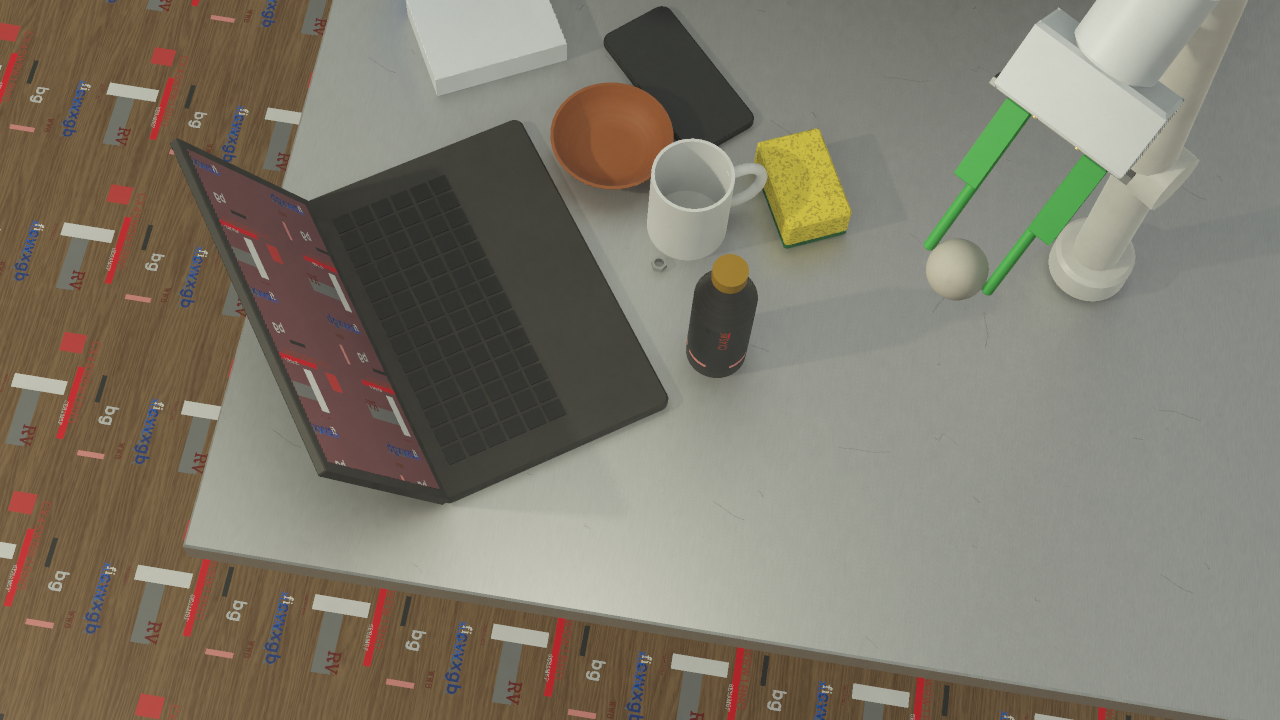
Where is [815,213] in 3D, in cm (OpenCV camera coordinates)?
(15.8, -13.2, 165.8)

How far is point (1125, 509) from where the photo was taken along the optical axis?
62.89 inches

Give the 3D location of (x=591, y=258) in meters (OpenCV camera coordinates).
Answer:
(-0.044, -0.092, 1.663)

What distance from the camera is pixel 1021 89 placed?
3.868 ft

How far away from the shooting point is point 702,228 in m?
1.626

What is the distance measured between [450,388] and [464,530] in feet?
0.418

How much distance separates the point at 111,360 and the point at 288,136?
38.9 centimetres

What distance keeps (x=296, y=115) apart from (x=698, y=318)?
1.120 m

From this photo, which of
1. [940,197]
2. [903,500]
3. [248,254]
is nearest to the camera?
[248,254]

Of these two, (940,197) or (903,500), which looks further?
(940,197)

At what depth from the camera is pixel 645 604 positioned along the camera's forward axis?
1546 mm

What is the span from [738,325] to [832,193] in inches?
7.90

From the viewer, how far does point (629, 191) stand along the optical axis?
5.599ft

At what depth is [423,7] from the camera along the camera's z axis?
174.6cm

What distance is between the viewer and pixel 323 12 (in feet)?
8.418

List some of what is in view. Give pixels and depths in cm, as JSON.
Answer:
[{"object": "sponge", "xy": [803, 188], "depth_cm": 166.8}, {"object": "phone", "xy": [678, 77], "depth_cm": 175.0}]

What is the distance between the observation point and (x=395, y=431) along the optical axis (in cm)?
154.6

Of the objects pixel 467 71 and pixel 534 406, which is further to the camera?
pixel 467 71
